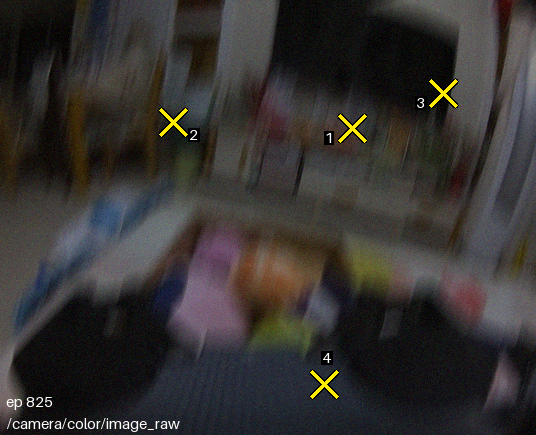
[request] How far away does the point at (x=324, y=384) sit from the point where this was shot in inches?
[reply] 2.0 in.
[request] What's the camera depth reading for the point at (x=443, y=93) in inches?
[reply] Its depth is about 42.4 in.
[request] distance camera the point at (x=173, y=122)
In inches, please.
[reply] Somewhere near 56.8 in.
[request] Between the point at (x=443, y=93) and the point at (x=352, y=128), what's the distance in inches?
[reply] Roughly 26.4 in.
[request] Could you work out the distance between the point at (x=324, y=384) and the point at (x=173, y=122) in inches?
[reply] Close to 65.9 in.
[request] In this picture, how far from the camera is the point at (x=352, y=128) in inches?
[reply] Close to 52.1 in.
